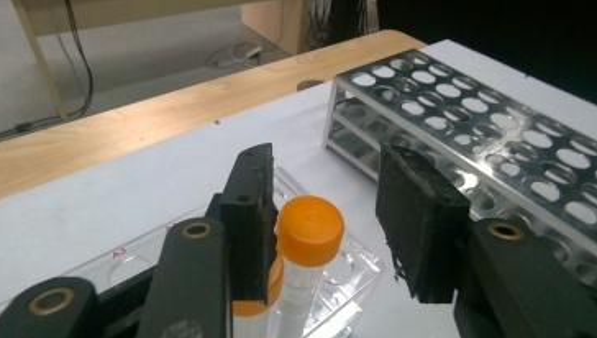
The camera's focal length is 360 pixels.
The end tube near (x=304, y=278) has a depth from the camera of 110mm.
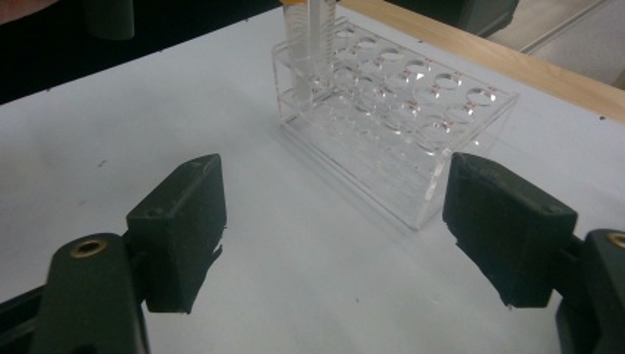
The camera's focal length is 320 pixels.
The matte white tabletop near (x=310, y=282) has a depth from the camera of 197mm.
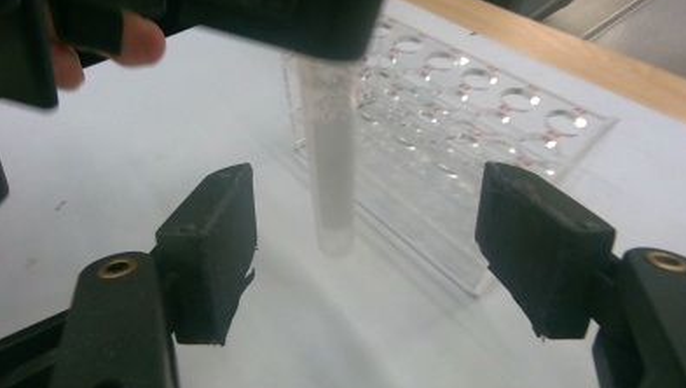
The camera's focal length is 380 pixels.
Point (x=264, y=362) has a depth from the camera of 177mm.
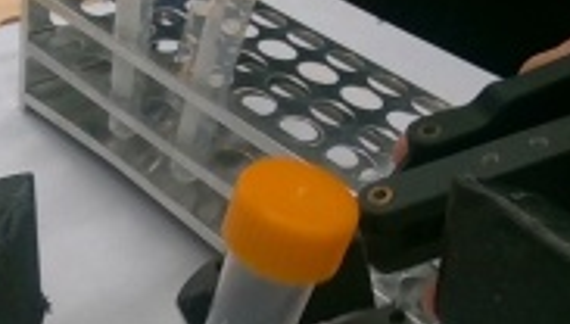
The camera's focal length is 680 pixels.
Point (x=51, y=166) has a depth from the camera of 321mm.
